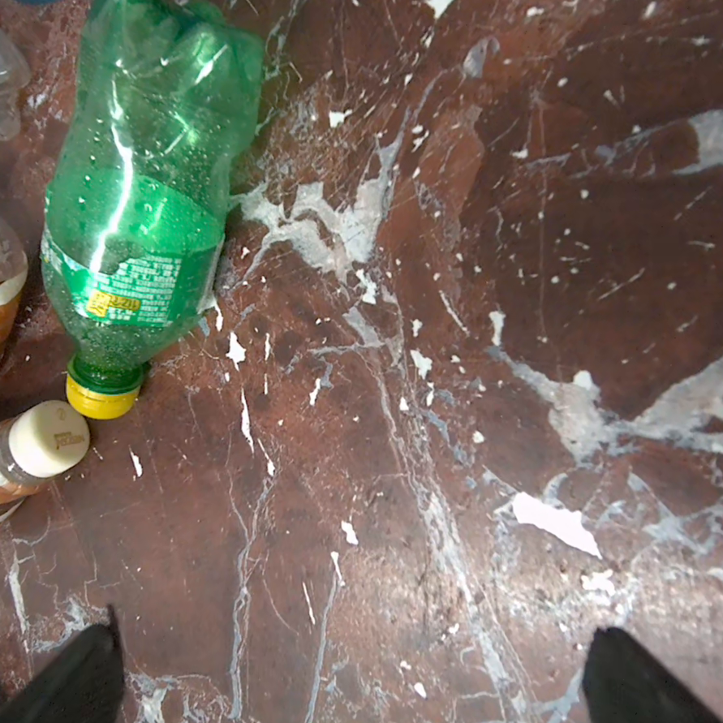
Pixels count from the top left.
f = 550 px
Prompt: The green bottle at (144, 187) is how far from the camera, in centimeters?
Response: 17.3 cm.

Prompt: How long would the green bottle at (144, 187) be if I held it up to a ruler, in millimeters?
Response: I'd guess 157 mm.

